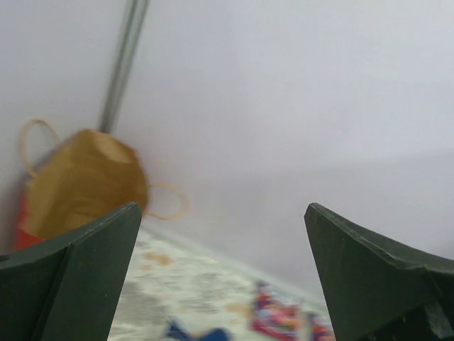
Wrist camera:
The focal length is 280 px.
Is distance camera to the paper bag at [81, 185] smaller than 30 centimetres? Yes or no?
No.
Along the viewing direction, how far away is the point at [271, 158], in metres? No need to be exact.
Approximately 0.66 metres.
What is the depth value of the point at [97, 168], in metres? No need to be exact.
Approximately 0.62 metres.
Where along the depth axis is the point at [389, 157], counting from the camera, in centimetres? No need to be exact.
Approximately 63 centimetres.
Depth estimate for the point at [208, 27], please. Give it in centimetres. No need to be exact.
Approximately 53 centimetres.
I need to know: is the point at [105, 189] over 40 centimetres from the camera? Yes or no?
Yes.
